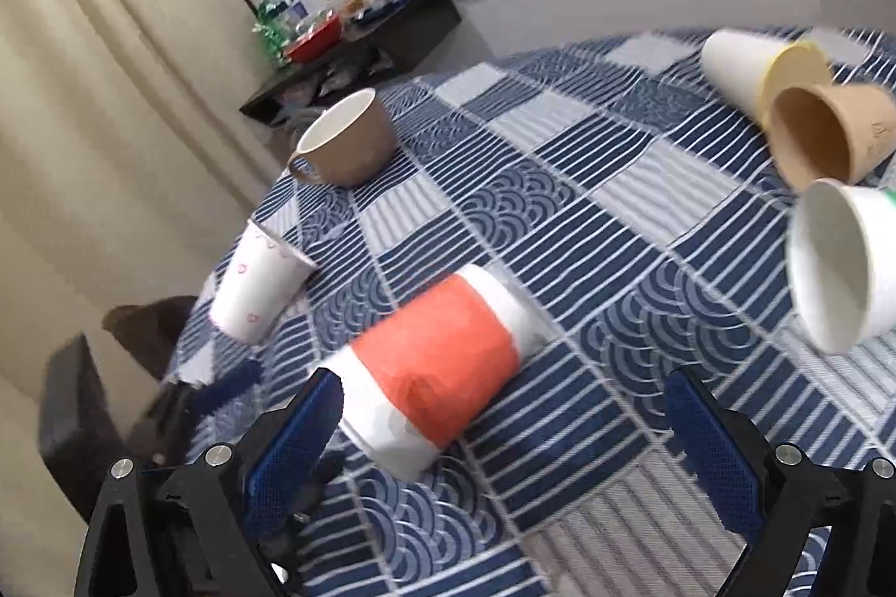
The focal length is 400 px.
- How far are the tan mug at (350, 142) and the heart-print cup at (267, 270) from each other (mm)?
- approximately 144 millimetres
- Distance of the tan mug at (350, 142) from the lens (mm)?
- approximately 346 millimetres
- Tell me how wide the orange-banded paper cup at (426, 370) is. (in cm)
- approximately 5.8 centimetres
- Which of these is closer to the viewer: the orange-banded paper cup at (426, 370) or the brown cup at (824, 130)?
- the orange-banded paper cup
